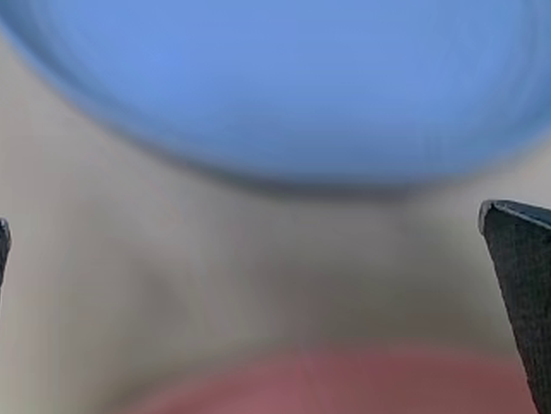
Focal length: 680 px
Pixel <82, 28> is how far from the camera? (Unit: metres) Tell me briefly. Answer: 0.198 m or so.
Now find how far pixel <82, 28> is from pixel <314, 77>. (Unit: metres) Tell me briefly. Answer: Roughly 0.072 m.
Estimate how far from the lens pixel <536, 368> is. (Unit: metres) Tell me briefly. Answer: Maybe 0.093 m.
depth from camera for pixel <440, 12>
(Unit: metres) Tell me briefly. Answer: Approximately 0.240 m.
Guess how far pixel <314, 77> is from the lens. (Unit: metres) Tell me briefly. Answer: The camera is 0.209 m from pixel <314, 77>.
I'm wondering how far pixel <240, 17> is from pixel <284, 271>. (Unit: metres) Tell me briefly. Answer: The distance is about 0.089 m.
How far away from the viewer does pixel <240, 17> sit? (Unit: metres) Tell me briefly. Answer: Somewhere near 0.216 m.
